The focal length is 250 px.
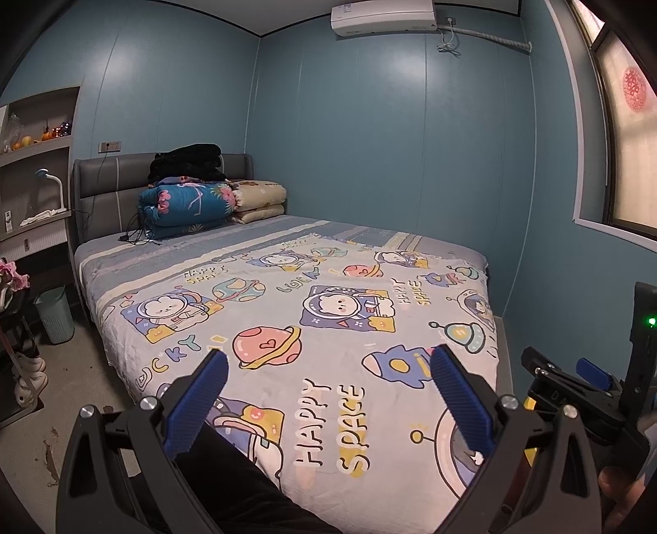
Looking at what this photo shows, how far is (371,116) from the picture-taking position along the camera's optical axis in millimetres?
1684

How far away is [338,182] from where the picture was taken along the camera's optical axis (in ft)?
6.582

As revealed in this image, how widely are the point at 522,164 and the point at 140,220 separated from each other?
278.1 cm

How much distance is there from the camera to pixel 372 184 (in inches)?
73.74

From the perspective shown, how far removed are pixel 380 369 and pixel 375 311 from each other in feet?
0.802

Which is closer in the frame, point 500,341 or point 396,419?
point 396,419

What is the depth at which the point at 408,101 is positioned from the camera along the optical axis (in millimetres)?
1503

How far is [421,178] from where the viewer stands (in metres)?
1.664

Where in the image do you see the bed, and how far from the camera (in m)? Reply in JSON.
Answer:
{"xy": [288, 296], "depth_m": 0.769}

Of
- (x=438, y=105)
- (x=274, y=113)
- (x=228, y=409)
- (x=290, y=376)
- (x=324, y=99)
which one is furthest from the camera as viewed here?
(x=274, y=113)

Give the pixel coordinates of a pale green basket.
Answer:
(53, 312)

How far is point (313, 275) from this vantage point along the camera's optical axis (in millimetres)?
930

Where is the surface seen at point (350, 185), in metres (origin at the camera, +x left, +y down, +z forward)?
(-0.181, -0.768, 1.963)

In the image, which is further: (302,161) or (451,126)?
(302,161)

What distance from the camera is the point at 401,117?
157.7cm

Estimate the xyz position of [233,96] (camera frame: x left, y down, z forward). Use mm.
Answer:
(993, -1900, 1990)

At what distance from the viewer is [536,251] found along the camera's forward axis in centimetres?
112.5

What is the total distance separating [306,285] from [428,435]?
627mm

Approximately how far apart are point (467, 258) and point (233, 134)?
2.450m
